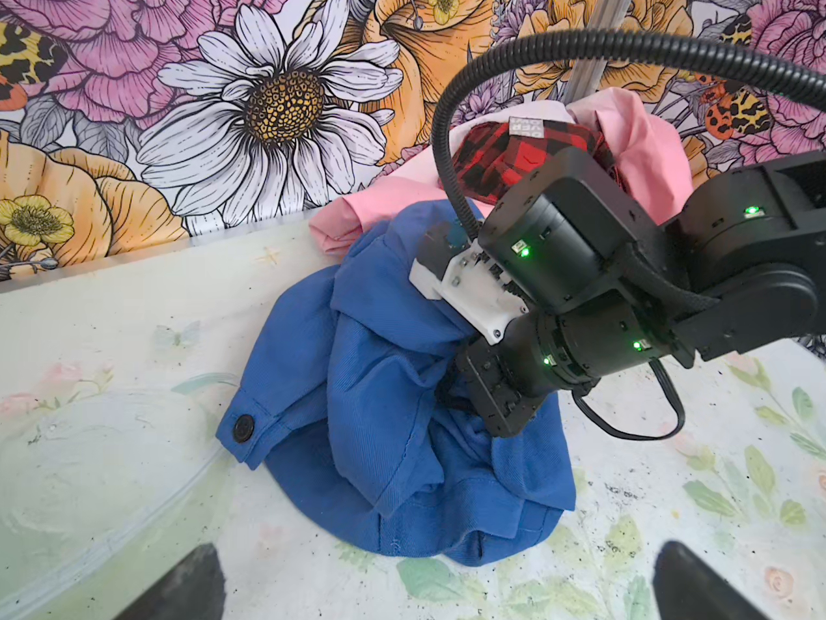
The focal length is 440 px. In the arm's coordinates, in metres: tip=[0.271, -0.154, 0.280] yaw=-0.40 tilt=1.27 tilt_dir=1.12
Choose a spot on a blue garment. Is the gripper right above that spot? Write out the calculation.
Blue garment: pixel (394, 469)
Where the gripper would land: below the picture
Gap right in the picture: about -0.001 m
Gap up in the picture: about 0.126 m
Picture right, in the arm's axes = (cos(yaw), sin(yaw)) = (cos(-0.40), sin(-0.40)) = (0.921, -0.389)
Picture up, in the arm's axes = (-sin(yaw), cos(yaw)) = (0.389, 0.921)
Move = gap right * picture right + gap up * picture up = -0.001 * (0.921, -0.389) + 0.126 * (0.389, 0.921) = (0.048, 0.116) m
New position = tip + move = (0.271, -0.154) + (0.048, 0.116) = (0.319, -0.038) m
Distance to move = sqrt(0.048^2 + 0.116^2) = 0.126 m
Lined up (within 0.02 m)? 0.126 >= 0.02, so no
